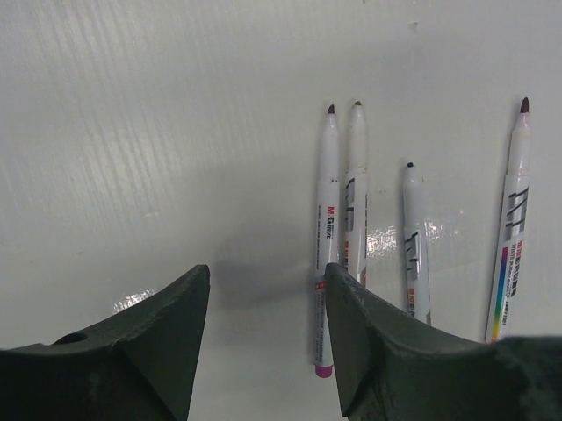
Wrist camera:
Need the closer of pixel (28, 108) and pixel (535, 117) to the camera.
Pixel (28, 108).
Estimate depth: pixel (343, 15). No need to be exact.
Roughly 0.14 m.
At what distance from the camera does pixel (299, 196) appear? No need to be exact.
Roughly 0.16 m.
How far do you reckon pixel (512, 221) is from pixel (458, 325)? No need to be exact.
Roughly 0.06 m.
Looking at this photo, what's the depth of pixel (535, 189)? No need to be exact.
Roughly 0.17 m.
